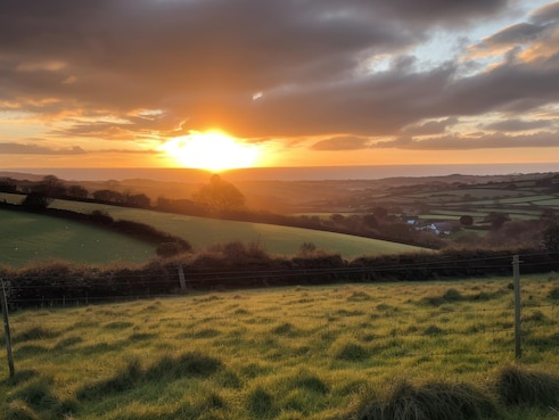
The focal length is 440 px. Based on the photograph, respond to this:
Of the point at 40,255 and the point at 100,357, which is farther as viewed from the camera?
the point at 40,255

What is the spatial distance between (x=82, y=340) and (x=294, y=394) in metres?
7.68

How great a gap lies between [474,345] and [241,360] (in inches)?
202

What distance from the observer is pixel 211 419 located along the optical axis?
6332 mm

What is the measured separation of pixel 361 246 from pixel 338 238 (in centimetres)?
428

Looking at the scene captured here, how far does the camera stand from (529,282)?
2299 centimetres

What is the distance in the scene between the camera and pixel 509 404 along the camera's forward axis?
21.8 ft

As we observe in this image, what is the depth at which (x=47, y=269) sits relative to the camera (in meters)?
24.1

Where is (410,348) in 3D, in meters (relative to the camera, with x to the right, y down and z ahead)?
(2.91, 3.12, 10.11)

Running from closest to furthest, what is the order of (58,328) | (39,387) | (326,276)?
(39,387) < (58,328) < (326,276)

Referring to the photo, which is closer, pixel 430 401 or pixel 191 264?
pixel 430 401

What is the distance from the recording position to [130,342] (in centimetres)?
1190

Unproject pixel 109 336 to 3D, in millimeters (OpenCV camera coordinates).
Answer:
(-4965, 3704, 12612)

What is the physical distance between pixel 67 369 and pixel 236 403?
4.66 meters

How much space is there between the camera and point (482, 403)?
6.32m

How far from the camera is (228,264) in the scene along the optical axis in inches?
1196

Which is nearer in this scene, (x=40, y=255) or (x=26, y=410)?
(x=26, y=410)

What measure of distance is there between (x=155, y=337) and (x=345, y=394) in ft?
22.5

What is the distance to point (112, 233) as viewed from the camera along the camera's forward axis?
42.3m

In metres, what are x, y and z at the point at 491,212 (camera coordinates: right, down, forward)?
(32.60, 0.44, 71.18)

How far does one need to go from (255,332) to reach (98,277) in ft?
51.0

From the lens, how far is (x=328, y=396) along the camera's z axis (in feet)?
23.9

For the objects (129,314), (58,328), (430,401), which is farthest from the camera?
(129,314)
